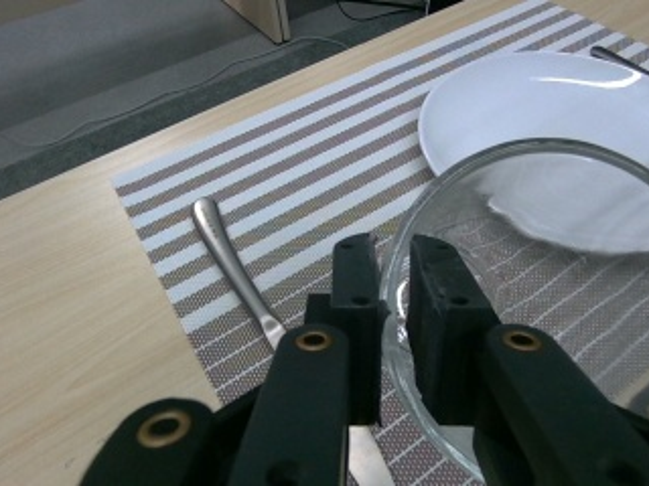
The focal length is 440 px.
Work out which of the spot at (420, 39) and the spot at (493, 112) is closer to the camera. The spot at (493, 112).
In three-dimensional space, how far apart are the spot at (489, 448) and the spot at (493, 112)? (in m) About 0.302 metres.
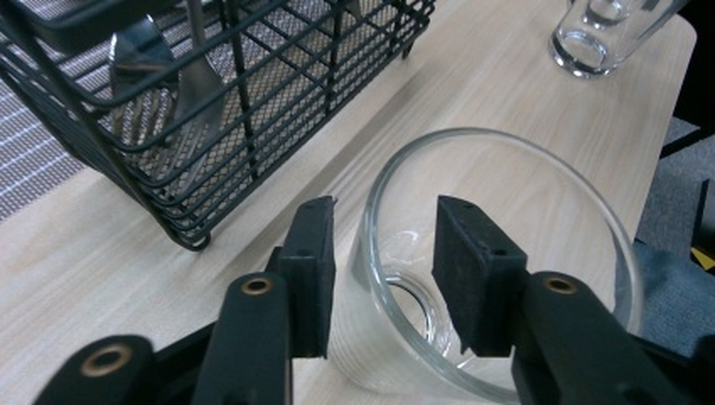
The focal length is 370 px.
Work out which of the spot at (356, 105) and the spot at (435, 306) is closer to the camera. The spot at (435, 306).
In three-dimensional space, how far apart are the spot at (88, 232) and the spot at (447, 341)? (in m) About 0.177 metres.
